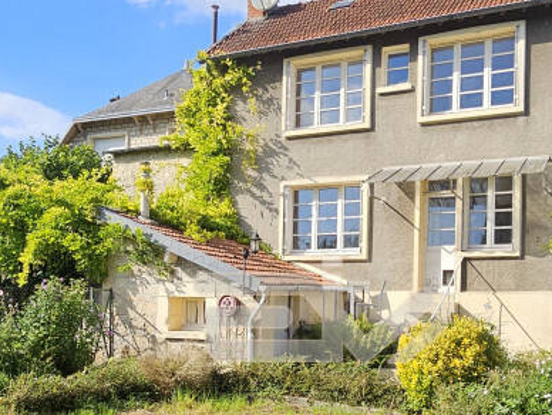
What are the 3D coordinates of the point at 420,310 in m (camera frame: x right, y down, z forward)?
(3.13, 2.24, 13.43)

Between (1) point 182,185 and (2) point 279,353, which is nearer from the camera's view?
(2) point 279,353

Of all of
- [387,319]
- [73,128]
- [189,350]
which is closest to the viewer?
[189,350]

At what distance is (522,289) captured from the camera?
12.6 metres

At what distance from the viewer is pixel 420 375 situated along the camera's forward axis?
28.9 ft

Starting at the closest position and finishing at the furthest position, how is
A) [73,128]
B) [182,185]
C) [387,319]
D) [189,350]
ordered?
[189,350]
[387,319]
[182,185]
[73,128]

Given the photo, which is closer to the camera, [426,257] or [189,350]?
[189,350]

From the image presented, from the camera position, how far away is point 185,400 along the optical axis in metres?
9.64

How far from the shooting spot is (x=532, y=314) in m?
12.4

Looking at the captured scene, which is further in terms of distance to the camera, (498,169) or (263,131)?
(263,131)

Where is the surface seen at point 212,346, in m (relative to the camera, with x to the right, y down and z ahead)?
(-1.26, 2.82, 12.71)

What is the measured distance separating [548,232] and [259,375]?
666 centimetres

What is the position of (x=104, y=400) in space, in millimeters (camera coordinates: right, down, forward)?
(-2583, 2933, 9532)

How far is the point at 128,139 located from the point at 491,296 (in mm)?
12236

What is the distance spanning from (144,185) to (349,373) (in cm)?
836

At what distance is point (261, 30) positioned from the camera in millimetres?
17269

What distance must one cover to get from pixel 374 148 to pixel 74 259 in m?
7.03

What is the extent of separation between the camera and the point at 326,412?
9047mm

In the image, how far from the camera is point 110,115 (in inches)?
802

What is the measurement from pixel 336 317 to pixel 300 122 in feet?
16.0

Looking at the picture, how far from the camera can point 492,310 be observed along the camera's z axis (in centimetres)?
1281

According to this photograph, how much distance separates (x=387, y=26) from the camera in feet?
48.1

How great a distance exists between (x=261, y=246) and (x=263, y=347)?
3675 mm
